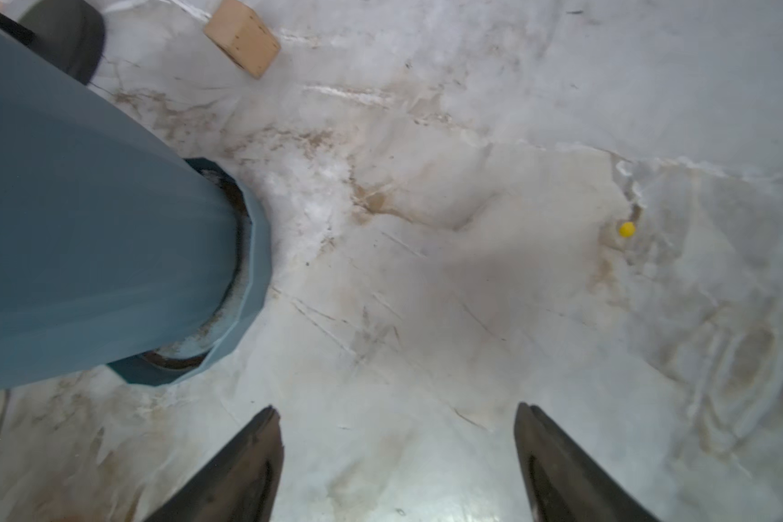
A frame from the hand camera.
[request] Tell me how to nudge the arm so it's aiming right at the tiny yellow bead at x=626, y=228. (in centimeters)
[reply] right 10.6, up 3.1
[request] Report fingertip-to-wooden block at x=242, y=35 range. (in centimeters)
[reply] 23.4
[request] I need the distance from the fingertips to the blue pot at x=90, y=238. (in centimeters)
[reply] 12.5
[request] How far to go forward till I'm level with the tiny yellow bead at x=626, y=228, in centimeters?
[reply] 7.2
